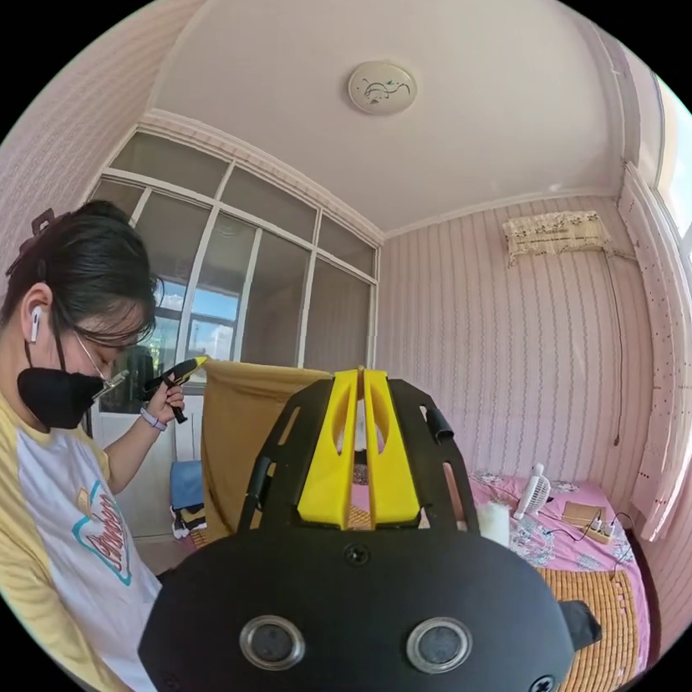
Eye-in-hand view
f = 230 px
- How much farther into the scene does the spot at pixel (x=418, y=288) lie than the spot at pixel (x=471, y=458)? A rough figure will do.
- About 0.7 meters
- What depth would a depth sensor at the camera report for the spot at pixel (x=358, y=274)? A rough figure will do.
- About 2.5 meters
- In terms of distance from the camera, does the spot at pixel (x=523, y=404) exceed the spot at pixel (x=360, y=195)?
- No
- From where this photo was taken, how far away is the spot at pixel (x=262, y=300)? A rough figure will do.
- About 1.8 meters
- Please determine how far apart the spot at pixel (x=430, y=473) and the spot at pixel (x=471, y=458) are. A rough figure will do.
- About 2.1 meters
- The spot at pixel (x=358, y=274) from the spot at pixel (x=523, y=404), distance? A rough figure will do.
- About 2.0 meters
